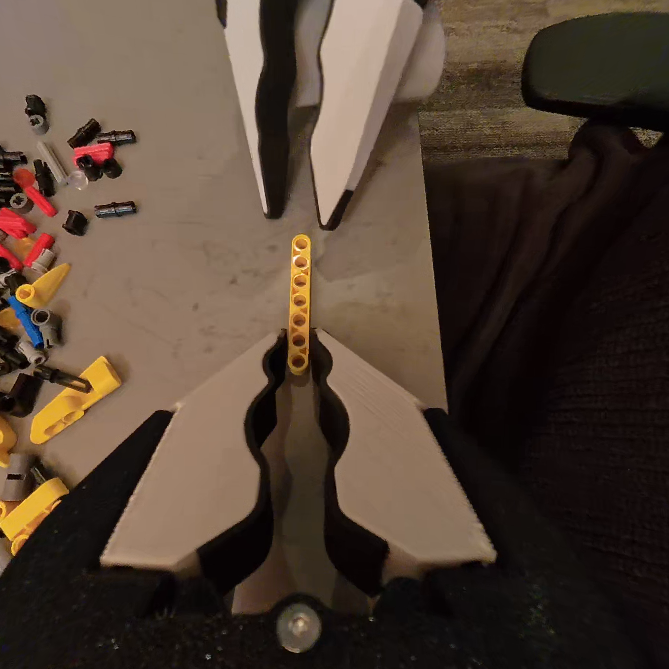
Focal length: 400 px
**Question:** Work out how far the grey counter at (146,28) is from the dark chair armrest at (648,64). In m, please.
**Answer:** 0.339m.

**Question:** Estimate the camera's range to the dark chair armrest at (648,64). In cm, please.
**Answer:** 32.6cm.

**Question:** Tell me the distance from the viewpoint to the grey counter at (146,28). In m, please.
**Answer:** 0.204m.

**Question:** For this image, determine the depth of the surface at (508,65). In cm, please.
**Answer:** 121.3cm.

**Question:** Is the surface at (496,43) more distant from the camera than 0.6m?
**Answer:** Yes.

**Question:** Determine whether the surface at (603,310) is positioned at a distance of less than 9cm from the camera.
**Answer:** No.

